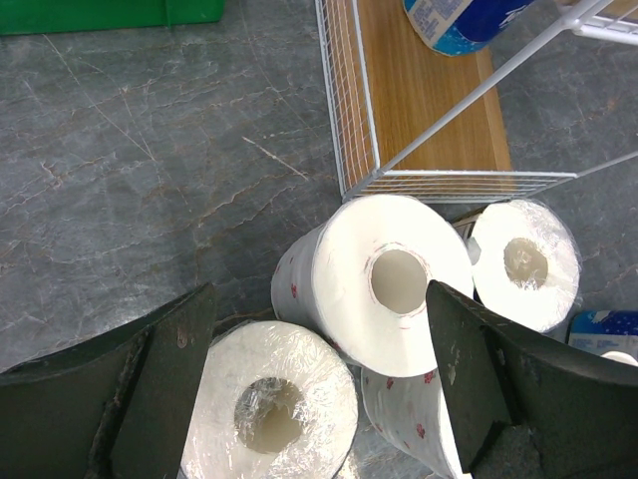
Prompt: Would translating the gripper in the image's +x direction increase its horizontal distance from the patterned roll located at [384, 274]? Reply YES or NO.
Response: NO

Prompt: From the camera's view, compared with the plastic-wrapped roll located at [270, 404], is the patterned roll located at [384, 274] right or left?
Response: right

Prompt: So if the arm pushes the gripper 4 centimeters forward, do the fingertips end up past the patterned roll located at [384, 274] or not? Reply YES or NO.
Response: NO

